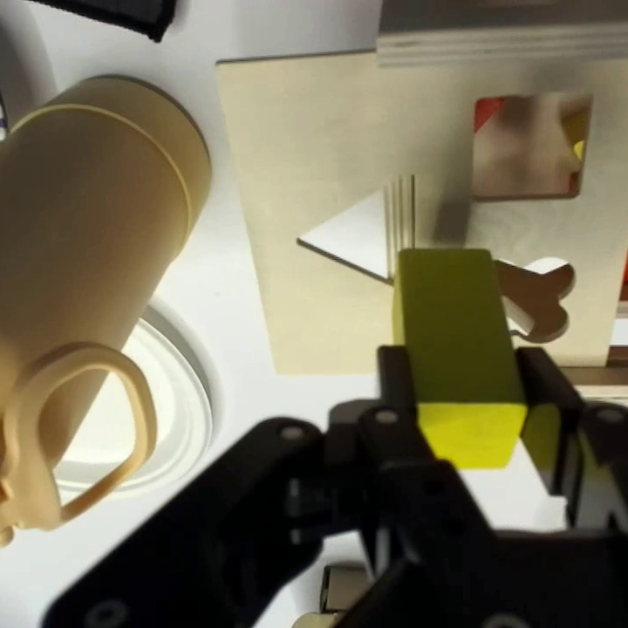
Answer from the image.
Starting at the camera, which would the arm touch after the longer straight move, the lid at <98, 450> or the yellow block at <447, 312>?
the lid
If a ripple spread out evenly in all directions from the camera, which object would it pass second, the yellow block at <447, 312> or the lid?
the lid
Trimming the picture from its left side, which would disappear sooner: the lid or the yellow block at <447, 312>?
the lid
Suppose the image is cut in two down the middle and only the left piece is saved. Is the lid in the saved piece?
yes
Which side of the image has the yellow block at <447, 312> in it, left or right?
right
